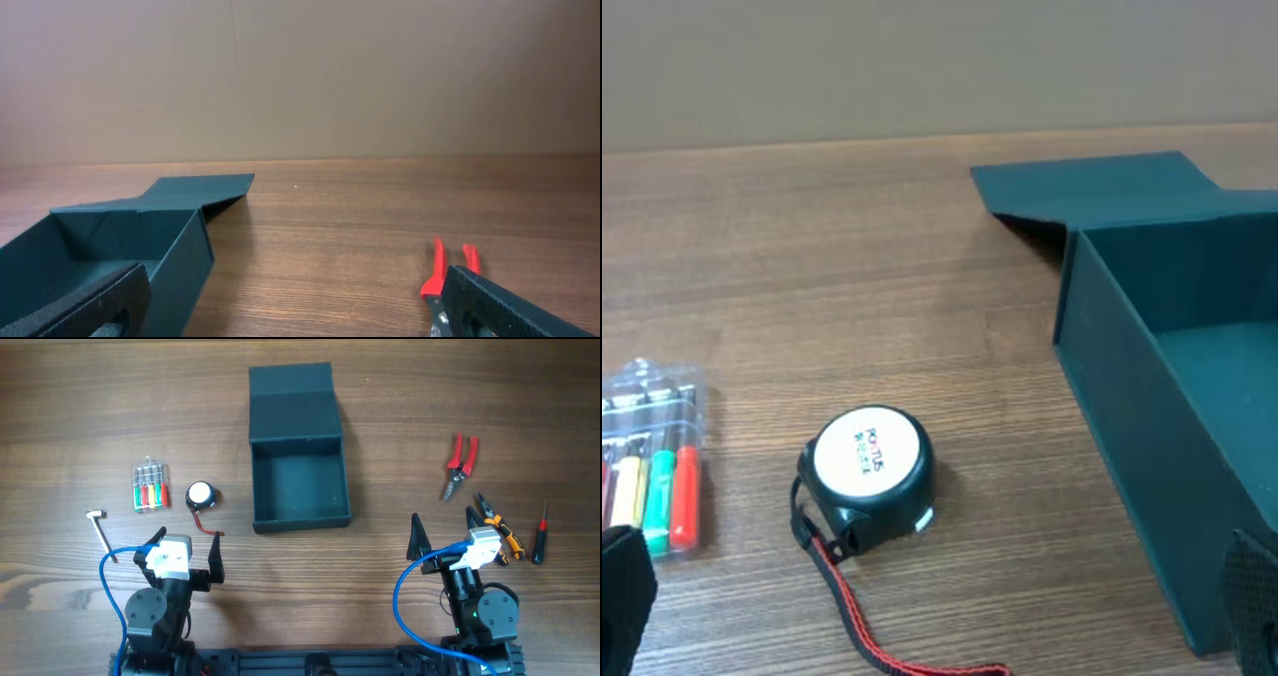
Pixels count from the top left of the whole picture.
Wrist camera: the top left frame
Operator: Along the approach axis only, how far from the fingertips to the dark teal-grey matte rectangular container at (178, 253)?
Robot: Approximately 6.3 inches.
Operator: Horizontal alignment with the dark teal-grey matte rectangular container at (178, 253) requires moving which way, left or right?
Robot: Left.
